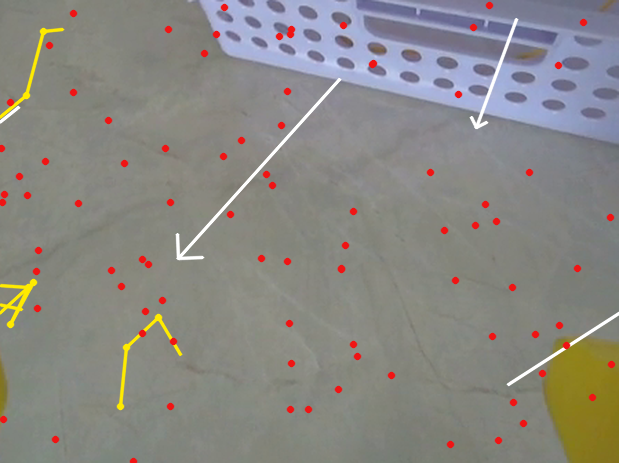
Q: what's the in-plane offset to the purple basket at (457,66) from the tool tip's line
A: Right 76 mm, up 11 mm
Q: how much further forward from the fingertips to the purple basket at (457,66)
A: About 148 mm
